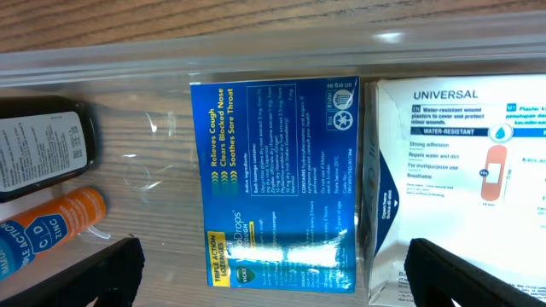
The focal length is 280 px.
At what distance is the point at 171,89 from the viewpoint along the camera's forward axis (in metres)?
0.173

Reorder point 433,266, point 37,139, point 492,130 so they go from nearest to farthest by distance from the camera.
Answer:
point 433,266, point 492,130, point 37,139

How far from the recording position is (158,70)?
0.564 ft

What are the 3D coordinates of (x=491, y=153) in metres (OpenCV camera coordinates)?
(0.093, 0.000, 0.115)

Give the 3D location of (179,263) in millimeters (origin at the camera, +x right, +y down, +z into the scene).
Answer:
(-67, 82, 203)

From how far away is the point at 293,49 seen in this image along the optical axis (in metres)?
0.156

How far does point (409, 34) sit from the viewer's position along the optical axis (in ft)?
0.476

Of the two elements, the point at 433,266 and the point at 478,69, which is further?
the point at 478,69

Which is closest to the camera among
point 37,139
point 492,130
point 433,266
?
point 433,266

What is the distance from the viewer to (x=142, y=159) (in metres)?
0.188

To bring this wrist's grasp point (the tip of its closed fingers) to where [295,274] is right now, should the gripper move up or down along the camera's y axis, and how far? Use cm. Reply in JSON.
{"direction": "down", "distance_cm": 3.1}

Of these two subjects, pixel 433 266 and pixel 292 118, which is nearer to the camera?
pixel 433 266

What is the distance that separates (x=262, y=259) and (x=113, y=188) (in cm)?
12.3

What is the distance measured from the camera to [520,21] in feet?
0.446

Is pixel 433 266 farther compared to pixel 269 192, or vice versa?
pixel 269 192

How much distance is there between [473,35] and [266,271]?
0.164 metres

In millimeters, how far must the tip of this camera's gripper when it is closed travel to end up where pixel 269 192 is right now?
49

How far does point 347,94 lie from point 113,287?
0.115m

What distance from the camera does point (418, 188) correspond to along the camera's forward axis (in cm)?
12.3

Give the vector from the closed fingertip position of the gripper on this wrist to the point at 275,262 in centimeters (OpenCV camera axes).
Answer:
(0.3, 2.4, 5.4)

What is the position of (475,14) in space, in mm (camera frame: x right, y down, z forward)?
(104, -69, 138)

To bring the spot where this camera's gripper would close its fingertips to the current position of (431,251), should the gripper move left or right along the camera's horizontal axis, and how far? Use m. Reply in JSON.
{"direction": "right", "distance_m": 0.047}

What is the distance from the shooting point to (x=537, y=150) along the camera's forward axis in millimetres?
112

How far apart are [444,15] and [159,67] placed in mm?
162

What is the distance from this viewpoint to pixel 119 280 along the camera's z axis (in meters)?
0.082

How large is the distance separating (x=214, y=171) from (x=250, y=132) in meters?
0.028

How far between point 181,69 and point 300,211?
4.38 inches
